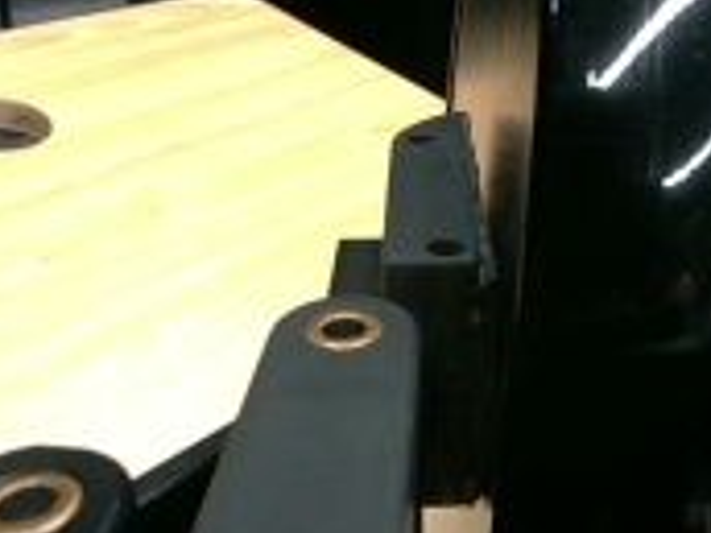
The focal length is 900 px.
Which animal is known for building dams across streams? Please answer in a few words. The beaver.
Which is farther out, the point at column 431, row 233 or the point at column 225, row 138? The point at column 225, row 138
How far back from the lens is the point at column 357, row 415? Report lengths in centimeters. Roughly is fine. 7 centimeters
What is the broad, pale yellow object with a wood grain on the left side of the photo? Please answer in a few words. A wooden board or tabletop.
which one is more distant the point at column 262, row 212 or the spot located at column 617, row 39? The point at column 262, row 212
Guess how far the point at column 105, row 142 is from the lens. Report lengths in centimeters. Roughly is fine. 47 centimeters
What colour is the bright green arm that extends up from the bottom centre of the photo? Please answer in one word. Black.
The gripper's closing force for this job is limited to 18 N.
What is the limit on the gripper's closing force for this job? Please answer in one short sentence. The closing force is limited to 18 N.
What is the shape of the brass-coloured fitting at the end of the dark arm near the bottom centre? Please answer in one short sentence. It is a round ring with a hole in the middle.
